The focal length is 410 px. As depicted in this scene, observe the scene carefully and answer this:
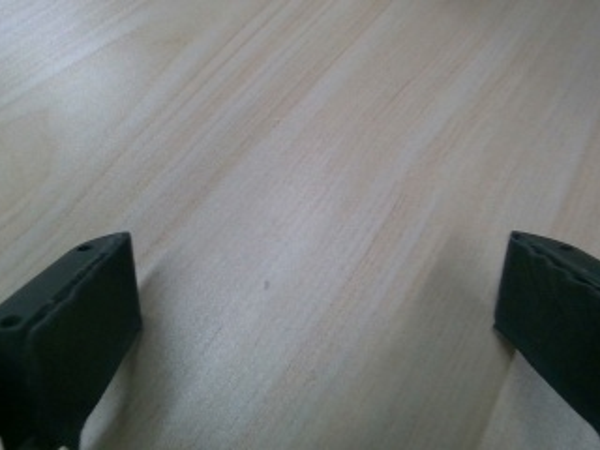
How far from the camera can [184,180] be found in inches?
4.63

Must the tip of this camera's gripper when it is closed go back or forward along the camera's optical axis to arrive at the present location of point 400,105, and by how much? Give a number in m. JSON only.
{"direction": "forward", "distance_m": 0.021}

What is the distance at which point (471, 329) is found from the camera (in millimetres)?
102

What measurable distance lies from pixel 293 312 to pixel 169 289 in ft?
0.10

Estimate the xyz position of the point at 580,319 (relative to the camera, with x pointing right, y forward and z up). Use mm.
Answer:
(44, 66, -15)

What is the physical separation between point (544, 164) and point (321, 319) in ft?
0.28

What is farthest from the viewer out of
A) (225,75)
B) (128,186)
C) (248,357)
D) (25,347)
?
(225,75)

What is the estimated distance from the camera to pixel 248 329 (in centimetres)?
9.9

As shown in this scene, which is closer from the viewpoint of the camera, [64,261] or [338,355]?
[64,261]

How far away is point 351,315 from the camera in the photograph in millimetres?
102

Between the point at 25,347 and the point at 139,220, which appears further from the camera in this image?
the point at 139,220

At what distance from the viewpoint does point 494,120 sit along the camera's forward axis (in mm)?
134

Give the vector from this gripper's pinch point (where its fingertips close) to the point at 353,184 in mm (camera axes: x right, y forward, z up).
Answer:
(12, 6, 19)

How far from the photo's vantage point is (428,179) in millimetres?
122

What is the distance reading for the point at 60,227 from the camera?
0.356ft

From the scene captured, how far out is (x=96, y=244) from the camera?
8.1cm

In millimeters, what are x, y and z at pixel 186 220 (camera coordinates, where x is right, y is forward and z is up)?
(-32, 112, 1)

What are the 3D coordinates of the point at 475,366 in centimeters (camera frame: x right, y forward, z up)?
(4.1, 9.8, -3.3)

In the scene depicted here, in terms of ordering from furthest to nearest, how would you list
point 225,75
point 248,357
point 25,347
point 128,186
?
point 225,75, point 128,186, point 248,357, point 25,347

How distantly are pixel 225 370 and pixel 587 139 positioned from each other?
0.13 meters

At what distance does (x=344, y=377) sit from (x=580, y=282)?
0.170 feet

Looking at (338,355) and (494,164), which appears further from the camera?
(494,164)

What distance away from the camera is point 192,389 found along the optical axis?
0.09 m

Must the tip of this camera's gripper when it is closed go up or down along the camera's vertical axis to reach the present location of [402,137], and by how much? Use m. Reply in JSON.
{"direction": "up", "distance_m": 0.035}

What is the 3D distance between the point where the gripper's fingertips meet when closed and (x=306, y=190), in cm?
1.8

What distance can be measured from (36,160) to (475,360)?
0.13 metres

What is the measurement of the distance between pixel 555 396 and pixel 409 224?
2.04 inches
